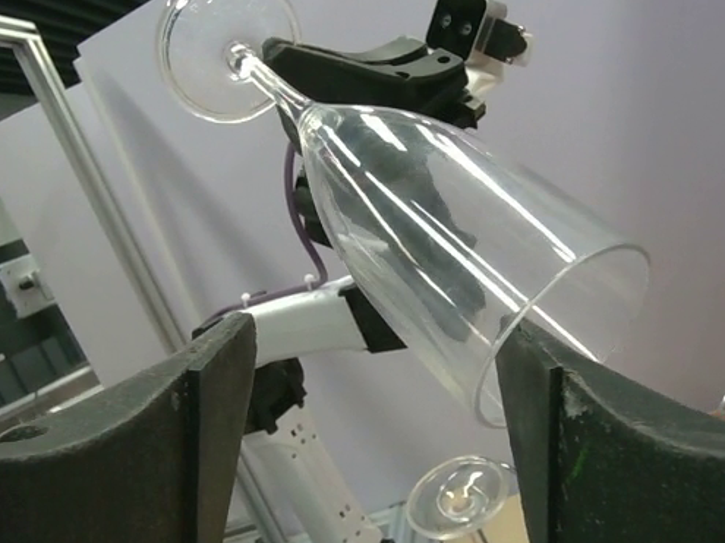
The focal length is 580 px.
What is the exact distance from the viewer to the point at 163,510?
0.087 metres

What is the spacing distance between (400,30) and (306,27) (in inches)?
5.33

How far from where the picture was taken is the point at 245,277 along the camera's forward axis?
0.983 m

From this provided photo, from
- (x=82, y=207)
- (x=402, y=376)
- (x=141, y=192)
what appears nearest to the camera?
(x=402, y=376)

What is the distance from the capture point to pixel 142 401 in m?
0.089

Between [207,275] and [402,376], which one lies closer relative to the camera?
[402,376]

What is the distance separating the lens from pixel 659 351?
2.743 feet

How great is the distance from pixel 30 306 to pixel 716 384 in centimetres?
131.7

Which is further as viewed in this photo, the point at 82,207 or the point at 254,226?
the point at 82,207

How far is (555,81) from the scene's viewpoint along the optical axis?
771mm

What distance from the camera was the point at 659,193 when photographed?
0.780 m

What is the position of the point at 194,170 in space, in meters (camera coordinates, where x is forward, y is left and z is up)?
(0.948, 0.276, 0.166)

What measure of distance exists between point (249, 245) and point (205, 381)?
872 mm

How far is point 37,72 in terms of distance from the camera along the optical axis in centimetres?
84.8

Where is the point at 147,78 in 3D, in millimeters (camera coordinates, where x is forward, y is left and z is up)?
(919, 344, 309)

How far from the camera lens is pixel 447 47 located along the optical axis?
0.375 m

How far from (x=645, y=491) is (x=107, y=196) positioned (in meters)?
0.935

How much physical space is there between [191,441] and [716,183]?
85.1cm

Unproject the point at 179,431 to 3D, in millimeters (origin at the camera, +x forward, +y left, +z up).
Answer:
(94, 29, -26)

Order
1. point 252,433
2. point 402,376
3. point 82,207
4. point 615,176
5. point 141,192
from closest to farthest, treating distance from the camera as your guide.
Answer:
point 252,433, point 615,176, point 402,376, point 141,192, point 82,207

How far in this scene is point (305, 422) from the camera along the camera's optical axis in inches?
24.71

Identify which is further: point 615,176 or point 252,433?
point 615,176

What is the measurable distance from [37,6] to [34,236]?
2993mm
